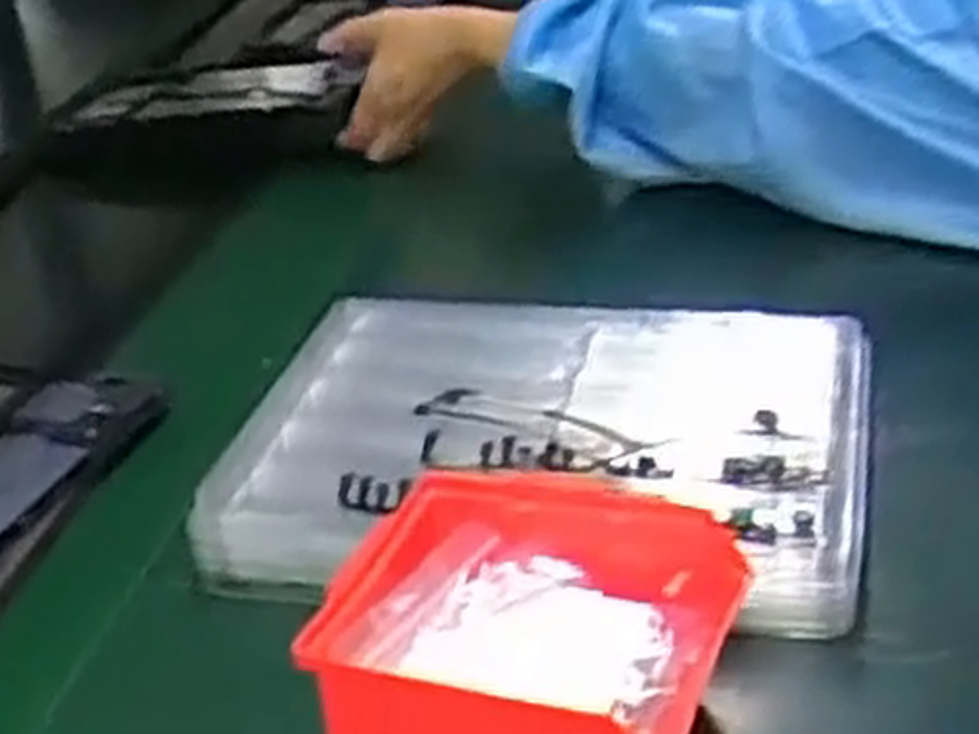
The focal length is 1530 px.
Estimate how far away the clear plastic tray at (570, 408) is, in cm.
71.1
